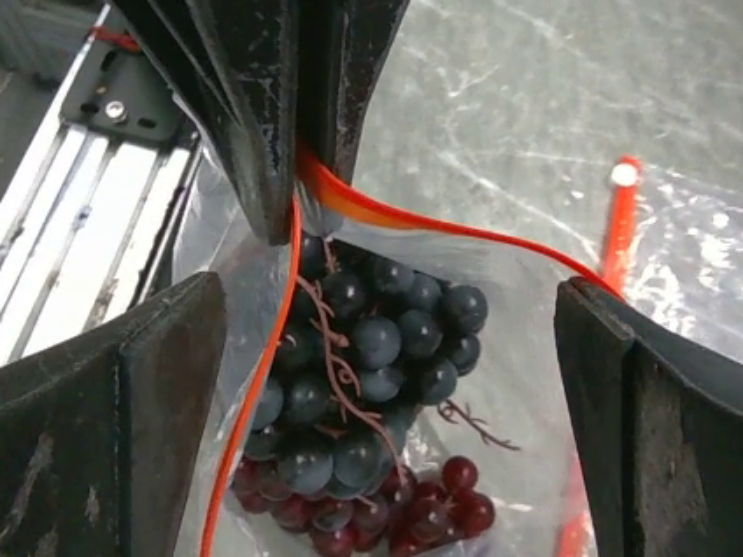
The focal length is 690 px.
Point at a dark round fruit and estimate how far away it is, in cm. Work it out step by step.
Pixel: (463, 303)
Edges: (440, 310), (488, 310)
Size in pixels = 488 - 440 = 48 px
Real size ≈ 1.9 cm
Distance from the camera = focal length · real size / size in pixels = 690 · 1.9 / 48 = 27.3 cm
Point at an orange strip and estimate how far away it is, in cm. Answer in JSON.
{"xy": [575, 528], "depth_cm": 36.3}
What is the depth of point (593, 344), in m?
0.119
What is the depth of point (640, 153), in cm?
46.5
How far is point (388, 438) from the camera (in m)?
0.246
